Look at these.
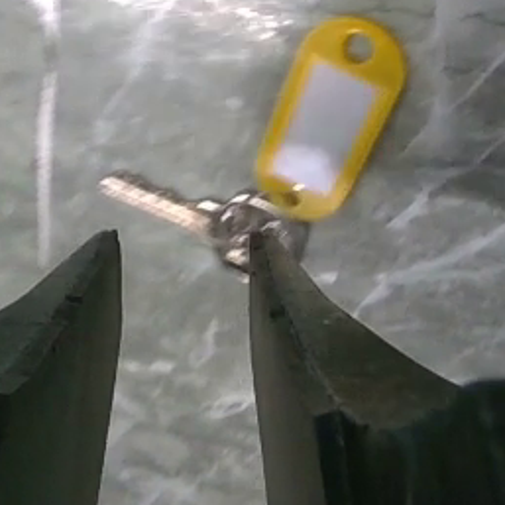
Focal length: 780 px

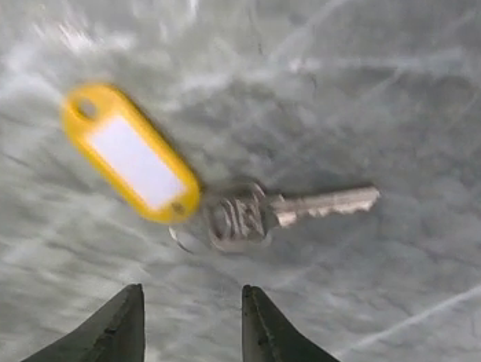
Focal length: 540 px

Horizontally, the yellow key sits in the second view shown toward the left.
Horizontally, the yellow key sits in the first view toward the right.
